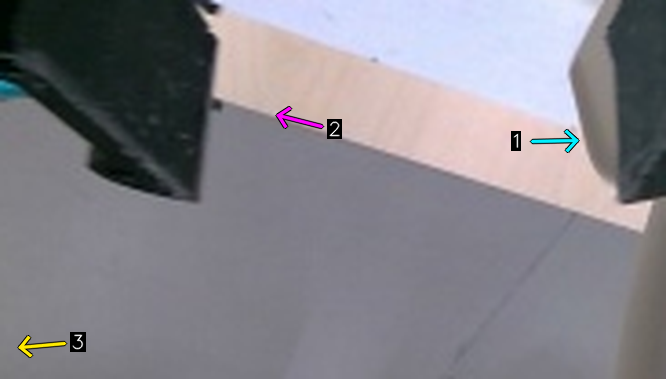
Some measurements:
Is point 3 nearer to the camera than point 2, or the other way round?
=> point 2
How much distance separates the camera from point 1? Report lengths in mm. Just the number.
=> 496
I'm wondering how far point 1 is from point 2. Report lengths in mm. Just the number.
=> 201
